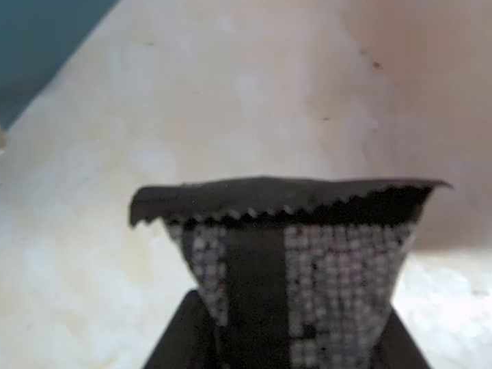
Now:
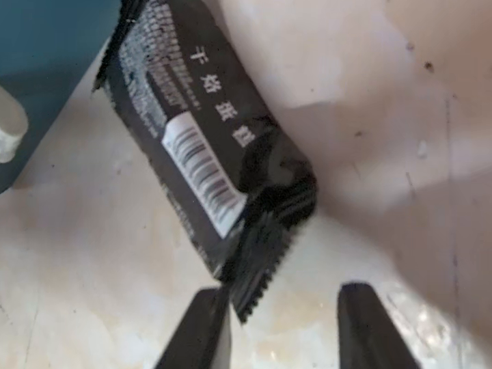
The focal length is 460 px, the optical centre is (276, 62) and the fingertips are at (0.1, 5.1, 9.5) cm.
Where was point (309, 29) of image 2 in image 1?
[282, 41]
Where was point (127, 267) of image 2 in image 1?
[98, 268]
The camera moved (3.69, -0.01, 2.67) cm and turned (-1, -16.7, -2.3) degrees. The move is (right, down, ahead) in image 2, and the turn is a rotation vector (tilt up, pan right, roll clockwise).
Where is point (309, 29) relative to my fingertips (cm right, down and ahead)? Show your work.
In image 1: (282, 41)
Lens distortion: small
With the camera's turn undone = (282, 41) rotated by (1, 16.7, 2.3) degrees = (422, 35)
Shift in x = 422 - 309 = 113 px
Pixels from centre = 422 - 276 = 146 px
Depth = (focal length * move right - pixels from centre * move ahead) / shift = (460 * 3.69 - 146 * 2.67) / 113 = (1697.4 - 389.82) / 113 = 1307.58 / 113 = 11.6 cm
Right of the camera = (x - centre x) * depth / focal length = (309 - 276) * 11.6 / 460 = 0.8 cm
Down from the camera = (y - centre y) * depth / focal length = (29 - 62) * 11.6 / 460 = -0.8 cm
From the fingertips = (right, down, depth) - fingertips = (0.8, -0.8, 11.6) - (0.1, 5.1, 9.5) = (0.7, -5.9, 2.1) cm
Between the fingers? no
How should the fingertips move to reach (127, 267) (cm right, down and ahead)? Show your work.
In image 1: (98, 268)
Lens distortion: small
With the camera's turn undone = (98, 268) rotated by (1, 16.7, 2.3) degrees = (234, 241)
Shift in x = 234 - 127 = 107 px
Pixels from centre = 234 - 276 = -42 px
Depth = (focal length * move right - pixels from centre * move ahead) / shift = (460 * 3.69 - (-42) * 2.67) / 107 = (1697.4 - (-112.14)) / 107 = 1809.54 / 107 = 16.9 cm
Right of the camera ≈ -5.5 cm
Down from the camera ≈ 7.0 cm
From the fingertips = (right, down, depth) - fingertips = (-5.5, 7.0, 16.9) - (0.1, 5.1, 9.5) = (-5.6, 1.9, 7.4) cm
Between the fingers? no
